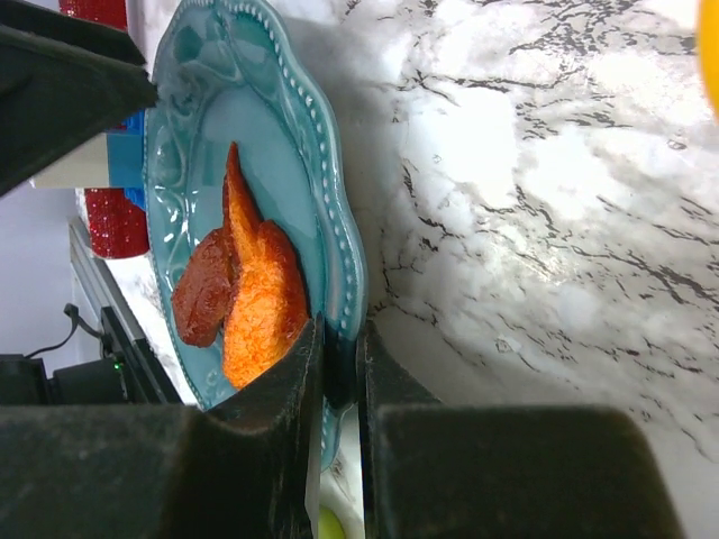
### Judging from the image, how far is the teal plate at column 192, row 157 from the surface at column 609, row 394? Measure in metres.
About 0.216m.

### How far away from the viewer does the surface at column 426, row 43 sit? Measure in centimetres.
About 12.7cm.

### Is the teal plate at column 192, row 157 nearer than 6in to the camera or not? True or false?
False.

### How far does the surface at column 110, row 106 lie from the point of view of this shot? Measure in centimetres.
About 14.8cm.

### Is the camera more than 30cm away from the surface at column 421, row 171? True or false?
False.

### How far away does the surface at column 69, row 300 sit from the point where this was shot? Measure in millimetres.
About 655mm.

